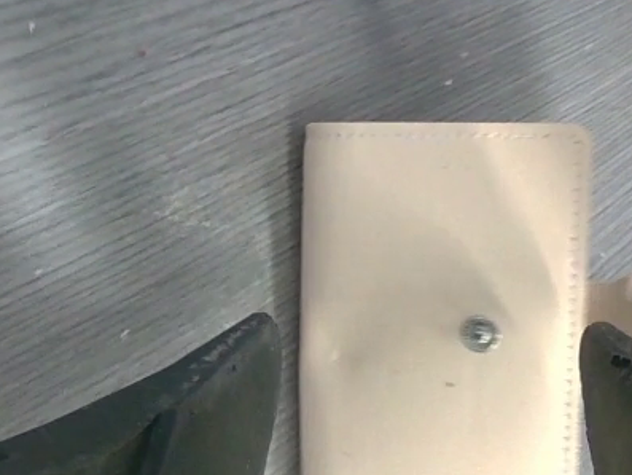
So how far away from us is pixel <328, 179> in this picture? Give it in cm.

18

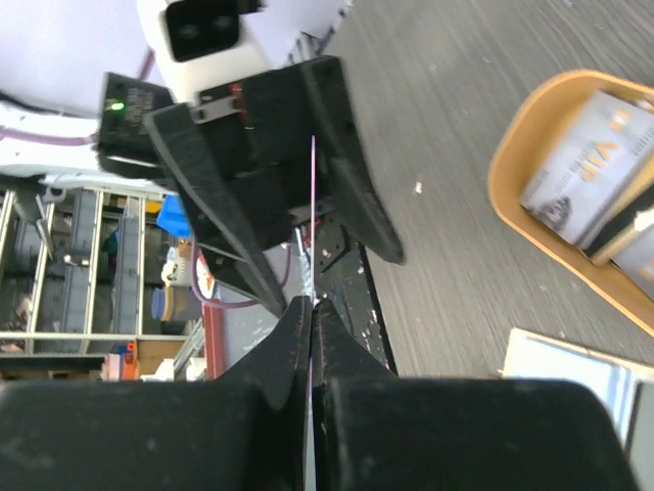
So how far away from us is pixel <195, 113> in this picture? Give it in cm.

24

